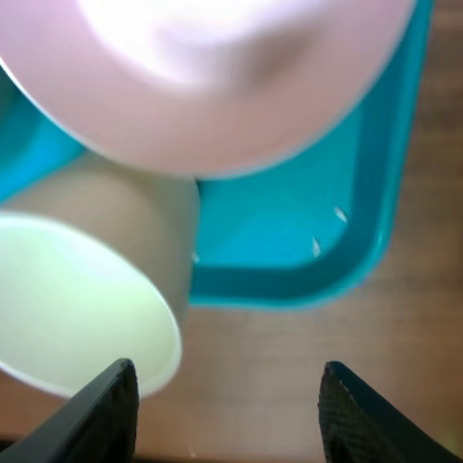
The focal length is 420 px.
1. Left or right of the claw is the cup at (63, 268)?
left
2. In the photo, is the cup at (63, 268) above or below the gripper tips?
above
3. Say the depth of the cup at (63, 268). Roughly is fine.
154 millimeters
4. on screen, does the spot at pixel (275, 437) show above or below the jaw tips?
below
